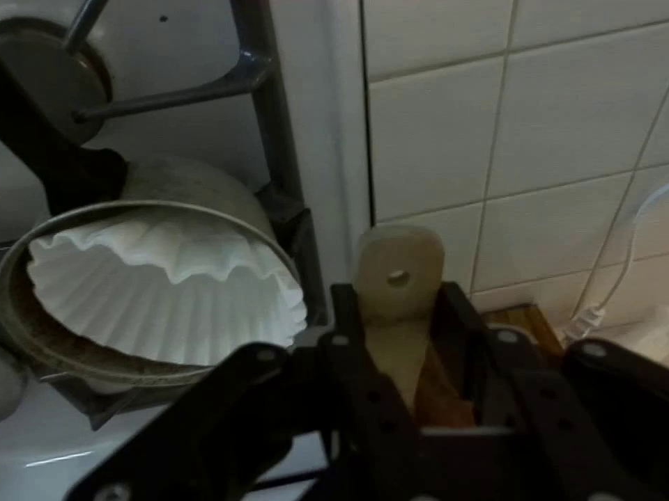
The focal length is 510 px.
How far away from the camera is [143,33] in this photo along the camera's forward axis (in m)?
0.28

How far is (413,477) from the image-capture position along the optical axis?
75 millimetres

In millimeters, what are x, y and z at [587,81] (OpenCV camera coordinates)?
(155, -104, 324)

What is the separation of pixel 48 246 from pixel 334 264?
227mm

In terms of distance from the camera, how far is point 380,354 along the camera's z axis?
0.562ft

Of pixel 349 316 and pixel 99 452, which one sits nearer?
pixel 349 316

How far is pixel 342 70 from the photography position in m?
0.29

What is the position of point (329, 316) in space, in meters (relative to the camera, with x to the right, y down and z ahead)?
(-0.005, 0.060, 0.462)

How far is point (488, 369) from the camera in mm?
122

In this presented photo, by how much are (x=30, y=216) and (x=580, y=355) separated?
336 mm

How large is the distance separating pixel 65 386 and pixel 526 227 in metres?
0.44

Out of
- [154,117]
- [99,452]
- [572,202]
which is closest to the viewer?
[154,117]

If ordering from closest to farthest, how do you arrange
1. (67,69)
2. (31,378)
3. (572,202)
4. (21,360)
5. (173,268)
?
(173,268), (67,69), (572,202), (21,360), (31,378)

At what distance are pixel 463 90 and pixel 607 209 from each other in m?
0.18

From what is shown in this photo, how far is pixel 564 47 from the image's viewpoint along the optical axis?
0.30 meters

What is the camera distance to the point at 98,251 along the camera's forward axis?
0.905ft

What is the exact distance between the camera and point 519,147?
35.1 centimetres

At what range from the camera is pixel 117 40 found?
27.8cm

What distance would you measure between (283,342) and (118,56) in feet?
0.62

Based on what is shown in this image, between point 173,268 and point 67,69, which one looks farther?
point 67,69

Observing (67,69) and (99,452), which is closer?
(67,69)

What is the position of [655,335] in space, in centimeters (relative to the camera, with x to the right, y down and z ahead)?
(31.5, 8.4, 52.2)

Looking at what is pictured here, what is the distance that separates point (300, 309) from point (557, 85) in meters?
0.21
